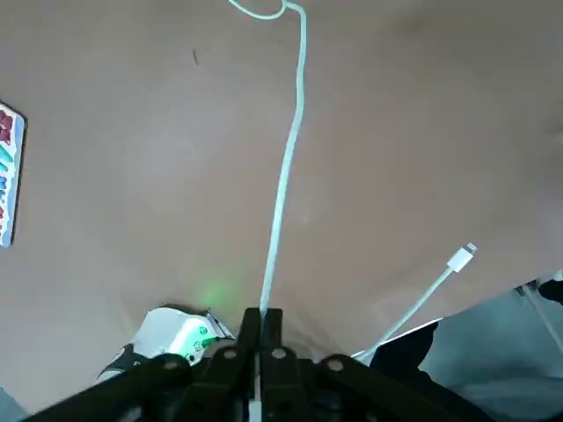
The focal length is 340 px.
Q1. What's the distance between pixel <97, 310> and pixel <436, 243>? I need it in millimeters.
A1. 664 millimetres.

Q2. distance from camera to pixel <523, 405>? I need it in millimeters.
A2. 942 millimetres.

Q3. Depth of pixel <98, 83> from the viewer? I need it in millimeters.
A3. 514 millimetres.

